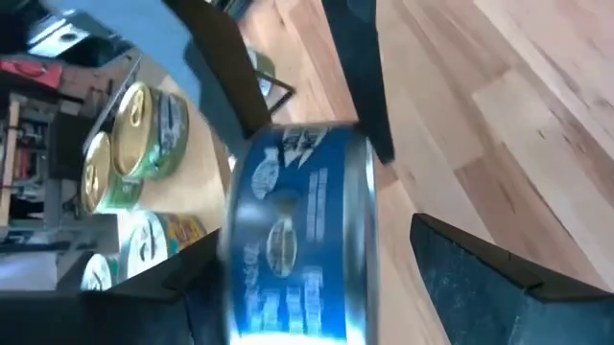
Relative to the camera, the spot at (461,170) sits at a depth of 26 centimeters.
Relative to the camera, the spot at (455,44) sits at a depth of 27 centimeters.
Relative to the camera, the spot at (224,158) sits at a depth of 24 centimeters.
